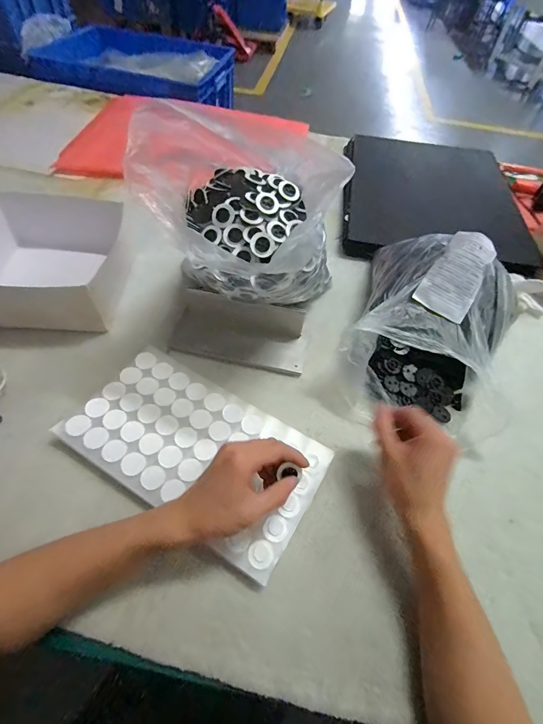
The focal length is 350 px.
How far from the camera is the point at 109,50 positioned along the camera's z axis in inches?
47.98

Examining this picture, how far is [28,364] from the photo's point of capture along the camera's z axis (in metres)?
0.495

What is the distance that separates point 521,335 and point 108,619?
2.293 ft

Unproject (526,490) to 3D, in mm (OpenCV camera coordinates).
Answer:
(320, 161, 443)

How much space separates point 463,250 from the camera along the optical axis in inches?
17.96

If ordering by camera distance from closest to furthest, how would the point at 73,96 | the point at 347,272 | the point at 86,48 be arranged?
the point at 347,272 < the point at 73,96 < the point at 86,48

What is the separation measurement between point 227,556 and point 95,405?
0.239 m

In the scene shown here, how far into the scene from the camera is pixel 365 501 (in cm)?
41.6

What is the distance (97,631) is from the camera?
329 mm

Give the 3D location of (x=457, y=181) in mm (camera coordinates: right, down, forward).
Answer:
(449, -437, 853)

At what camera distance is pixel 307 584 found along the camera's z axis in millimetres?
368

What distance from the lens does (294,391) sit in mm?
495

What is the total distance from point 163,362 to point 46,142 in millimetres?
897

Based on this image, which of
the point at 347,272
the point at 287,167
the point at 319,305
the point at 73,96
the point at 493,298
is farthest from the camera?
the point at 73,96

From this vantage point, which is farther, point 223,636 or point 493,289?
point 493,289

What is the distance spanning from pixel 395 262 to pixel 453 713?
0.515m

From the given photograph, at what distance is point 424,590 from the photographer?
0.334m

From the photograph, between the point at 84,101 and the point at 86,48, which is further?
the point at 86,48

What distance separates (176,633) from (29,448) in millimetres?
272

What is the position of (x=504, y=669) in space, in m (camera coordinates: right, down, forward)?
(0.190, 0.251, 0.287)

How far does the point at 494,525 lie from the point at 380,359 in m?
0.241

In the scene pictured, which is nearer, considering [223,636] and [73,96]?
[223,636]

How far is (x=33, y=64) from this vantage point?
104.0cm
